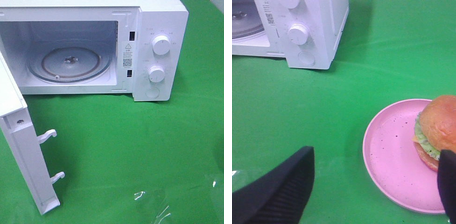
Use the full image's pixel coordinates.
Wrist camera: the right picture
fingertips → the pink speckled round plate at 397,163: 28.5 cm.
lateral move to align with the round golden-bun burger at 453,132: Right: 10.6 cm.
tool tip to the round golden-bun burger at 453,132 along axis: 18.4 cm.
